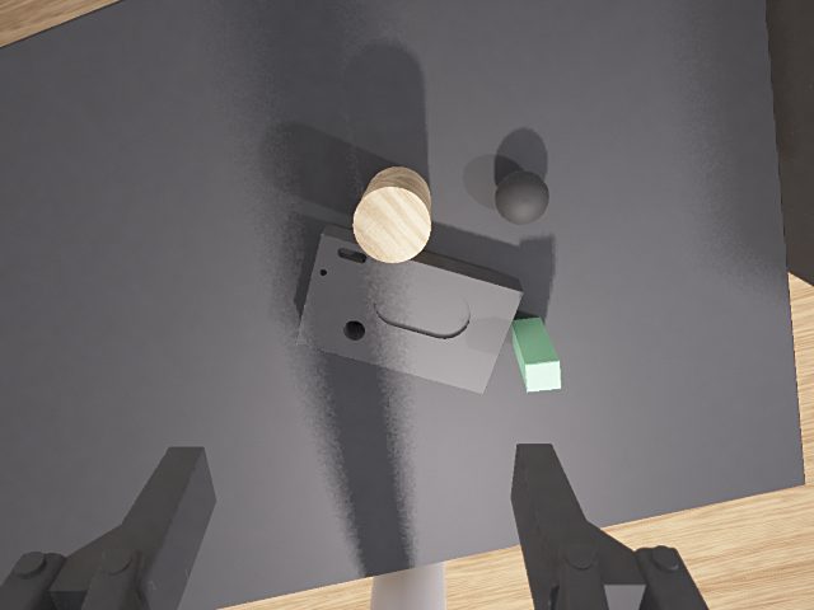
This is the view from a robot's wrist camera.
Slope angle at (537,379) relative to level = 0 deg
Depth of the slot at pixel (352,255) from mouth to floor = 1.1 cm
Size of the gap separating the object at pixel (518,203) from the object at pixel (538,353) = 8.8 cm
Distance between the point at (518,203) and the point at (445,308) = 10.0 cm
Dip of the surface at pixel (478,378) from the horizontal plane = 0 deg
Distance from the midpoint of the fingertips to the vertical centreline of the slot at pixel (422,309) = 9.0 cm
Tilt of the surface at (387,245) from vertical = 90 deg
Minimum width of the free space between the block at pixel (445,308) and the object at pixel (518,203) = 4.7 cm
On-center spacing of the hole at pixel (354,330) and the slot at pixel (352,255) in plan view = 6.3 cm
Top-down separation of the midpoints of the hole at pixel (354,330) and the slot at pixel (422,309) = 5.8 cm
